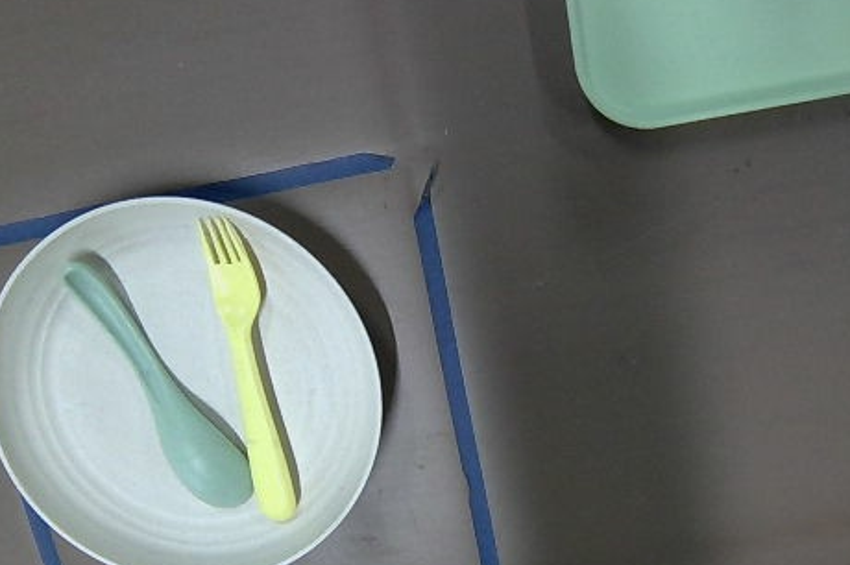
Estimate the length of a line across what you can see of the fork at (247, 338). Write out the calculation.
Physical size: about 16.2 cm
Edges: (221, 216), (286, 519)
Size in pixels = sqrt((286 - 221)^2 + (519 - 216)^2) = 310 px
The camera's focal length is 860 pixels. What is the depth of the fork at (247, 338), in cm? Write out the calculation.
Depth = focal length * physical size / size in pixels = 860 * 16.2 / 310 = 44.9 cm
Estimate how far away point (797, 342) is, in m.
0.450
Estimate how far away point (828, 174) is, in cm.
42.8
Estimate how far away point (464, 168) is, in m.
0.428
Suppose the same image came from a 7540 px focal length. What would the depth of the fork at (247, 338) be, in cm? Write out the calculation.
Depth = focal length * physical size / size in pixels = 7540 * 16.2 / 310 = 394.0 cm
